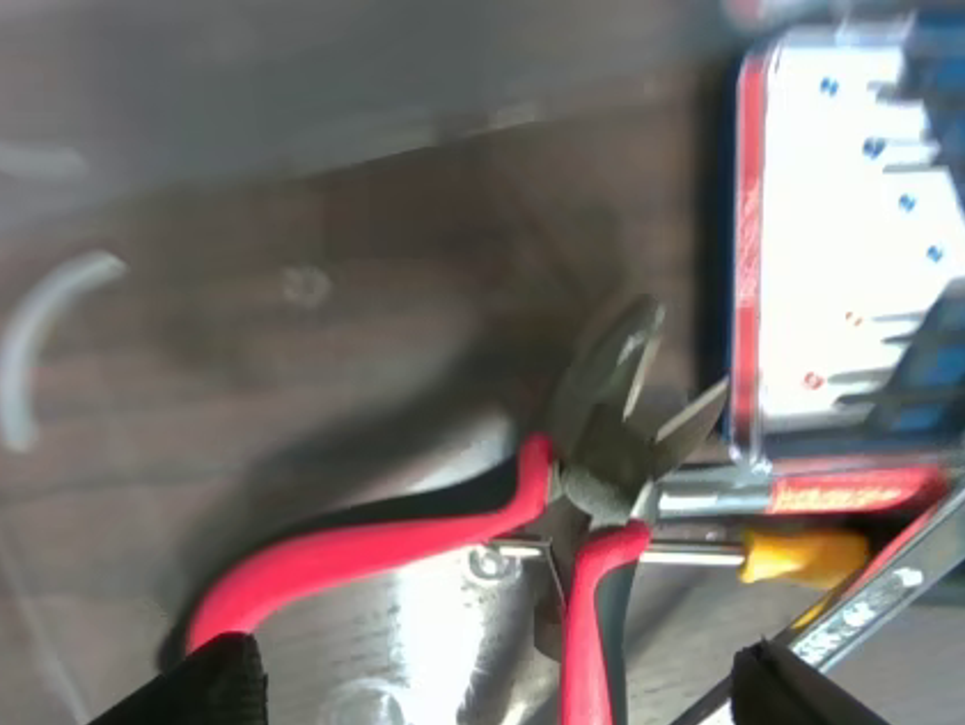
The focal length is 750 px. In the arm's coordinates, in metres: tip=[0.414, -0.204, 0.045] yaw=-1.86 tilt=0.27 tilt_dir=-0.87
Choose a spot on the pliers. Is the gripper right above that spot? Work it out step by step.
Pliers: at (592, 462)
Where the gripper would land: (460, 537)
Offset right in the image: about 0.019 m
Offset up in the image: about 0.021 m
Image right, in the arm's axes = (cos(yaw), sin(yaw)) = (cos(-1.86), sin(-1.86)) = (-0.285, -0.958)
Image up, in the arm's axes = (-sin(yaw), cos(yaw)) = (0.958, -0.285)
Move = offset right * image right + offset up * image up = 0.019 * (-0.285, -0.958) + 0.021 * (0.958, -0.285) = (0.015, -0.024) m
Goal = tip + move = (0.414, -0.204) + (0.015, -0.024) = (0.429, -0.228) m
Distance to move = sqrt(0.015^2 + (-0.024)^2) = 0.028 m
Lined up (within 0.02 m)? 0.028 >= 0.02, so no
